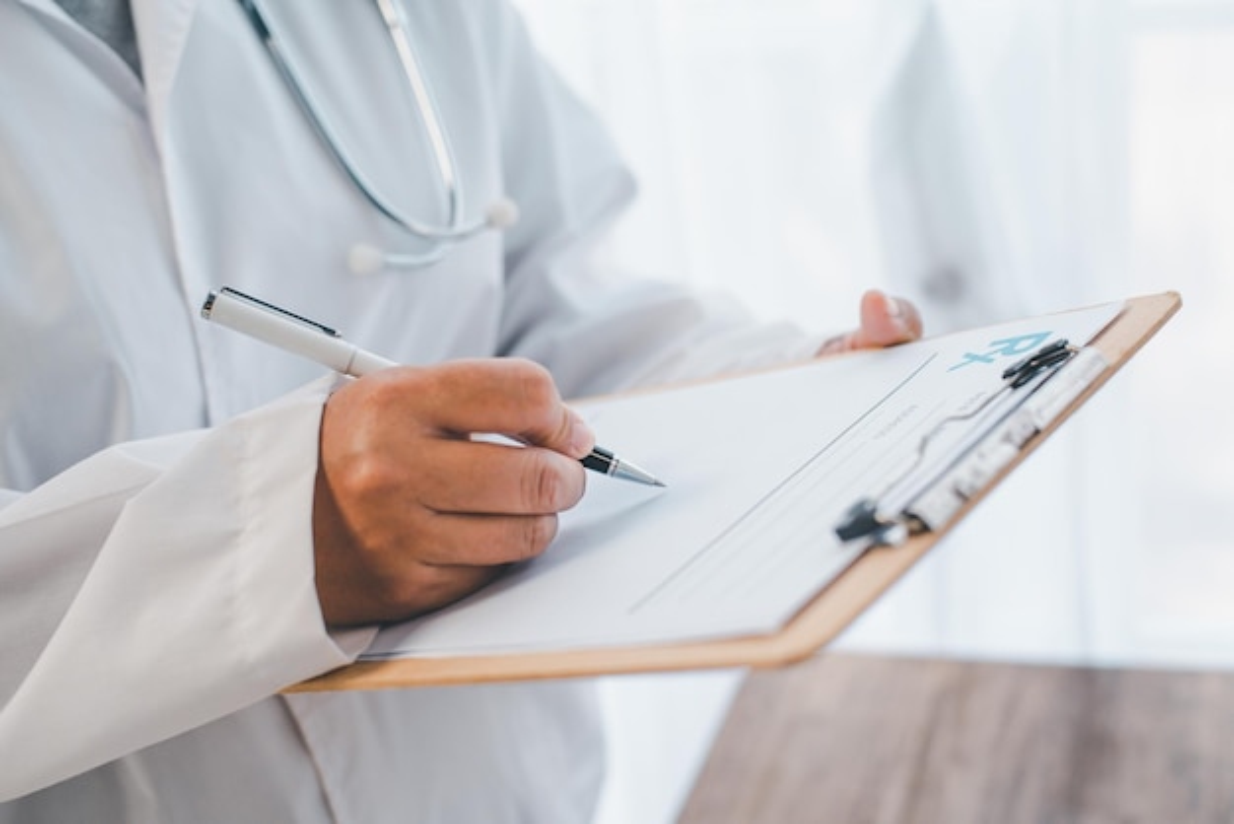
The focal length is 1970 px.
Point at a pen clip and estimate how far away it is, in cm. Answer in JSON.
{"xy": [263, 308], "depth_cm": 58.5}
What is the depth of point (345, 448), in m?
0.557
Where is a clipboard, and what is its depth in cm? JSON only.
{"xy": [781, 639], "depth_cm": 47.6}
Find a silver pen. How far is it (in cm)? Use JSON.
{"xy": [347, 357], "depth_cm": 59.9}
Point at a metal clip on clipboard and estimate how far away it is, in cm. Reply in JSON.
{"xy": [976, 448], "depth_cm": 53.5}
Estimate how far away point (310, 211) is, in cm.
72.0
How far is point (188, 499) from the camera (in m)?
0.563
